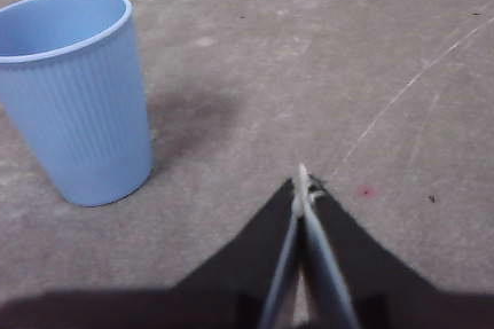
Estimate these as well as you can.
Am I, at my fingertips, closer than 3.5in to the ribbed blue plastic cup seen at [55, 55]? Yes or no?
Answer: no
